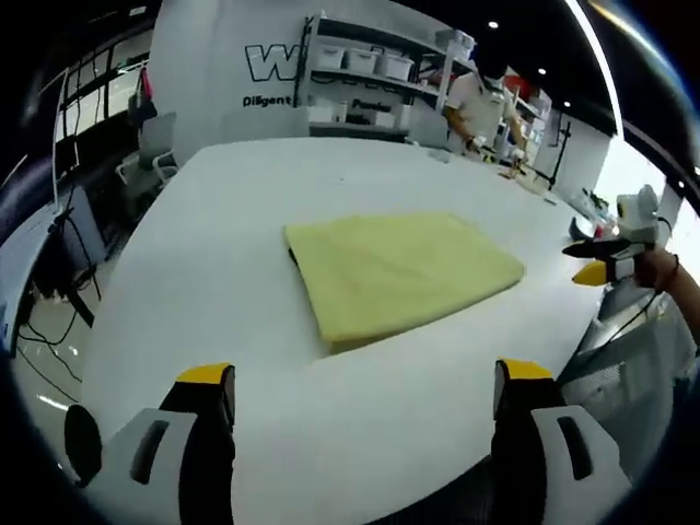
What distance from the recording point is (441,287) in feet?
0.989

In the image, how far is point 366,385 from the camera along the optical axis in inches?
7.48

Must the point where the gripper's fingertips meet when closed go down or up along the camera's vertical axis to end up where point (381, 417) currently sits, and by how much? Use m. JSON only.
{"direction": "down", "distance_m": 0.083}

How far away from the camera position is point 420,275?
0.315 metres

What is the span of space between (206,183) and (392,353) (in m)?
0.578

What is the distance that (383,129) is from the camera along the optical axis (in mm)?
2084

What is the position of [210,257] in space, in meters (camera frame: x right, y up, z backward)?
(-0.207, 0.007, -0.285)

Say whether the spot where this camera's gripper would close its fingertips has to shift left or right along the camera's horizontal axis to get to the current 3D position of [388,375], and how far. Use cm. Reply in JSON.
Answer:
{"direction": "right", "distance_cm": 3.4}

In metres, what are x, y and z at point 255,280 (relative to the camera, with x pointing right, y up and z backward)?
(-0.124, -0.023, -0.268)

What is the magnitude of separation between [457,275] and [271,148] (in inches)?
31.66

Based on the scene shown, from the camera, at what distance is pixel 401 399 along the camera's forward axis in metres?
0.181

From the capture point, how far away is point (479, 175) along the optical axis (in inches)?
36.75

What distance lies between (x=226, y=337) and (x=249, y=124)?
1.093 metres

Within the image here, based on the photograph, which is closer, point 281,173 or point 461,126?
point 281,173

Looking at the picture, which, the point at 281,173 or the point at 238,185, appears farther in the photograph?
the point at 281,173

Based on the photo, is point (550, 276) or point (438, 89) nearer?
point (550, 276)

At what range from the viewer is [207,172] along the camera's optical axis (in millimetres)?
543

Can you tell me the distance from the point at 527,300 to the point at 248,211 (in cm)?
51.7

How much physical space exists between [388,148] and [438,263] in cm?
85.2

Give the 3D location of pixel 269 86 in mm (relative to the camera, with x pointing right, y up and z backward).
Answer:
(-923, 1882, -1836)

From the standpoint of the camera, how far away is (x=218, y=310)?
8.83 inches

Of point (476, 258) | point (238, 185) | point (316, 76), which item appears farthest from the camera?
point (316, 76)

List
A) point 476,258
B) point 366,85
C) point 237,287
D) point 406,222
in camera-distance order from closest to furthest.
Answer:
point 237,287 < point 476,258 < point 406,222 < point 366,85

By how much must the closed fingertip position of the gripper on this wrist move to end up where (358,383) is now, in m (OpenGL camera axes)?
(0.005, -0.060, -0.066)

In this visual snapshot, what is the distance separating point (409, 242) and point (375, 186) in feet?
0.790

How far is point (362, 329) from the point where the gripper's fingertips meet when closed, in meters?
0.096

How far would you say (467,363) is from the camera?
0.214 metres
